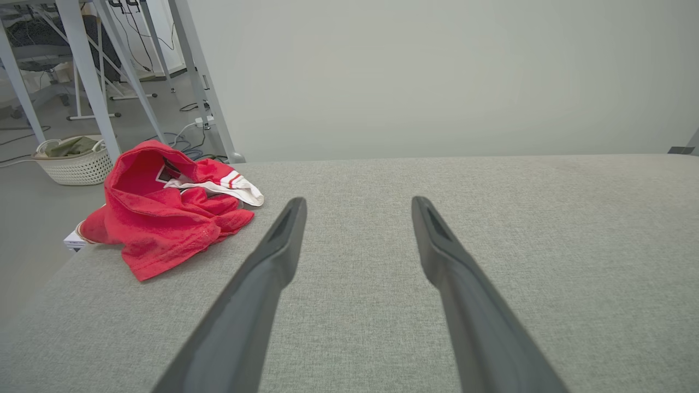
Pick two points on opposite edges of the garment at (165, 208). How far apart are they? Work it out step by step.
Real size ≈ 11.5 cm
Edges: (112, 169), (212, 243)
Size in the image = √((212 - 112)² + (243 - 169)²) = 124 px
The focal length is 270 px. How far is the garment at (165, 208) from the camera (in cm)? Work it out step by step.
Depth = focal length · real size / size in the image = 270 · 11.5 / 124 = 25.0 cm
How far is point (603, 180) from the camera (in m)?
0.375
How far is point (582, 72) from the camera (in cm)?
53.2
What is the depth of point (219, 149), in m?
1.300
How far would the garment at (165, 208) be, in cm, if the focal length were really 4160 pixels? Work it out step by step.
Depth = focal length · real size / size in the image = 4160 · 11.5 / 124 = 385.8 cm
